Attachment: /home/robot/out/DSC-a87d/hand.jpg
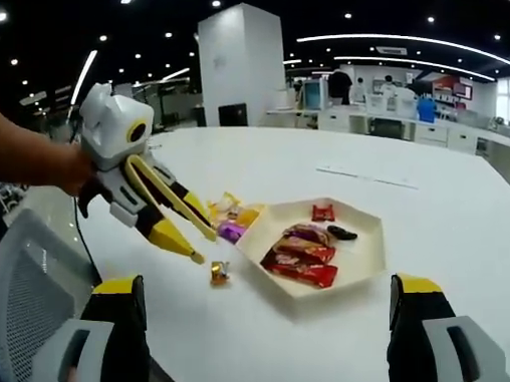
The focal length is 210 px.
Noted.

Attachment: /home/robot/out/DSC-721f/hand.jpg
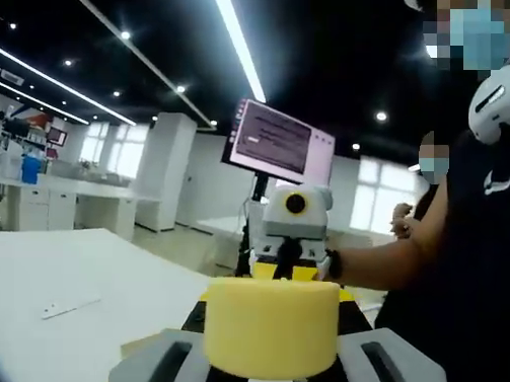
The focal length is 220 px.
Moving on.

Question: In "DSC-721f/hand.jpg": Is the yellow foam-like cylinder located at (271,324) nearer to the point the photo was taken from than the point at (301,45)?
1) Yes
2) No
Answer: 1

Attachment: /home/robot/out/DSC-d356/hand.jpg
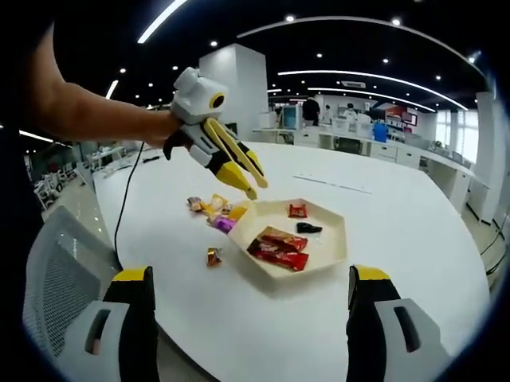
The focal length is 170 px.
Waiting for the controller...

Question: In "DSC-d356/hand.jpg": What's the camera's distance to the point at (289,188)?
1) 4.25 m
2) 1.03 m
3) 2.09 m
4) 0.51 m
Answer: 4

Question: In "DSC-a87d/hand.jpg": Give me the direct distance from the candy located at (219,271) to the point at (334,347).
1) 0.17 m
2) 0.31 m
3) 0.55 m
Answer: 1

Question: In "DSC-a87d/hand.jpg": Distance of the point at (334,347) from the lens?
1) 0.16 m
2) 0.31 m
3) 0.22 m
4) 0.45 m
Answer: 1

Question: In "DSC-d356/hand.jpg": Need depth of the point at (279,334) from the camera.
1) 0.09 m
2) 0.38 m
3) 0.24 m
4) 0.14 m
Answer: 4

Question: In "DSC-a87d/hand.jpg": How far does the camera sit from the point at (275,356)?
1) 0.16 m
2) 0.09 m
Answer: 1

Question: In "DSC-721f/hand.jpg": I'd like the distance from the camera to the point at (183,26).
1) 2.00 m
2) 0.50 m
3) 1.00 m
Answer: 1

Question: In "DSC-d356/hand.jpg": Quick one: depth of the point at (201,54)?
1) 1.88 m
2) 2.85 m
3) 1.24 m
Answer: 2

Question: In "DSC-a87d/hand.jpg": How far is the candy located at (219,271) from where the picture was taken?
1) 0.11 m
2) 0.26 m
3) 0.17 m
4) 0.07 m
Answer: 2

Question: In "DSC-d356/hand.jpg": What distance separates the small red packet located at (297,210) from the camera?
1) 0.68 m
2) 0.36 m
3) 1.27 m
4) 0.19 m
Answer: 2

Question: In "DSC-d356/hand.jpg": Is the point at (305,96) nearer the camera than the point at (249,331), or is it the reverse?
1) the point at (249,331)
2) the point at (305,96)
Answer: 1

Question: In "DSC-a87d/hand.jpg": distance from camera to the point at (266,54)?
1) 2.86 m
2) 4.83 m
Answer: 1

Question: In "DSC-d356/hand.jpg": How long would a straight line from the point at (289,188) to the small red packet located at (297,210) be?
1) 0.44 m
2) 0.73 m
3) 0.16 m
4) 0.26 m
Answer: 3

